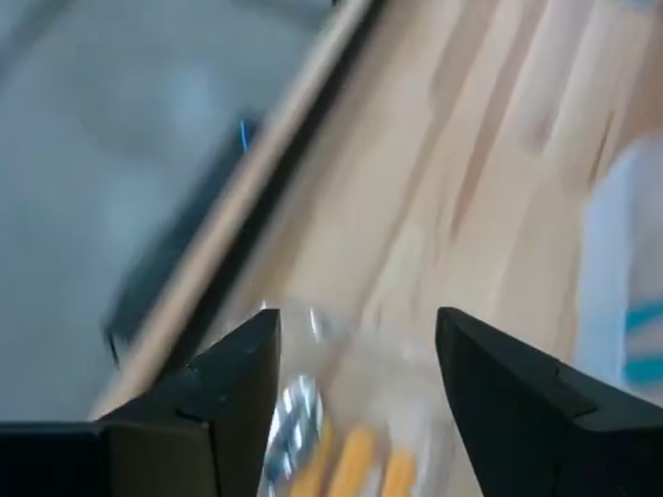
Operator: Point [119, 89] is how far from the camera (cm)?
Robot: About 147.6 centimeters.
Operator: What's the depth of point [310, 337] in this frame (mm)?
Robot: 329 millimeters or so.
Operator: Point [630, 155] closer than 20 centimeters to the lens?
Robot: nope
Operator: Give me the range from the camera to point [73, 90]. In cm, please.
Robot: Roughly 146.9 centimeters.
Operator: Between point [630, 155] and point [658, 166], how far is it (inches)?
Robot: ~2.5 inches
